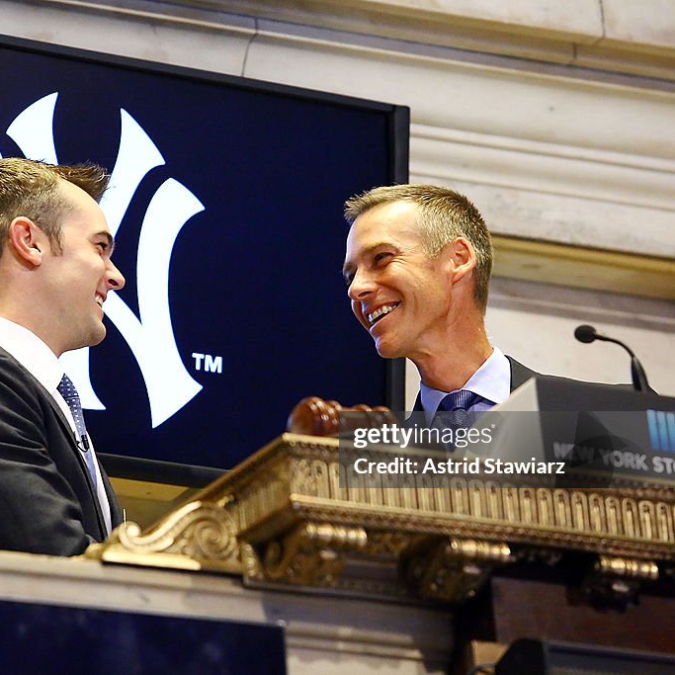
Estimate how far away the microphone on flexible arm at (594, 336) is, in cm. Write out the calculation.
Opposite edges: (578, 325), (655, 391)
Actual size ≈ 25.9 cm
Size in pixels = √((655 − 578)² + (391 − 325)²) = 101 px
Focal length ≈ 1670 px
Distance from the camera = focal length × actual size / size in pixels = 1670 × 25.9 / 101 = 428.2 cm
